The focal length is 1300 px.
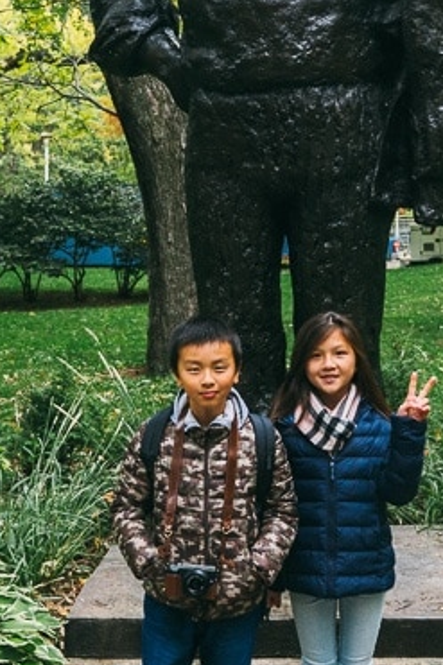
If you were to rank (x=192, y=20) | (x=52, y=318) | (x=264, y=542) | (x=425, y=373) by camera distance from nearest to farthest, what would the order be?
(x=264, y=542) → (x=192, y=20) → (x=425, y=373) → (x=52, y=318)

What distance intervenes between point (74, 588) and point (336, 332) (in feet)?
7.08

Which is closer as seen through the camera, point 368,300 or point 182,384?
point 182,384

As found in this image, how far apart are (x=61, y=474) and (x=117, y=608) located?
1.84 meters

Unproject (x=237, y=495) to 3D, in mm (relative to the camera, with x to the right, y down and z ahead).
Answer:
(41, 405, 3269)

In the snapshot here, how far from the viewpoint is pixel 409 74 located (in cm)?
394

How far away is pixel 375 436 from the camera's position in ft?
11.4

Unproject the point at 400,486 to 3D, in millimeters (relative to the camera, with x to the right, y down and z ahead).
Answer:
(460, 393, 3341)

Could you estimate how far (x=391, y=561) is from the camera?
347cm

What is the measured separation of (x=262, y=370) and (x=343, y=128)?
87 cm

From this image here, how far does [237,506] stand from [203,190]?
4.14ft

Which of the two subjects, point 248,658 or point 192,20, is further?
point 192,20

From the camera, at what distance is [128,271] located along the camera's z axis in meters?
17.7

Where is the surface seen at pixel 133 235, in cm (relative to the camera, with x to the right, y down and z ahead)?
(-113, -126, 1677)

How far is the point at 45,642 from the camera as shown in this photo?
13.3ft

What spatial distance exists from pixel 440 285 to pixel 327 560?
16119 mm

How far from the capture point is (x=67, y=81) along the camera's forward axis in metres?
14.7

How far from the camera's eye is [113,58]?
4.29m

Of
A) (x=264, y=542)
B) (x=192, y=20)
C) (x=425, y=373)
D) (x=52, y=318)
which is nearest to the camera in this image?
(x=264, y=542)

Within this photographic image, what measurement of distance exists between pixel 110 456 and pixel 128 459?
2869 millimetres

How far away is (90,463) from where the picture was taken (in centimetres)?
615

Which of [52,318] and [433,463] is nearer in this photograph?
[433,463]

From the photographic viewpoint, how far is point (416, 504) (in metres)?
5.69
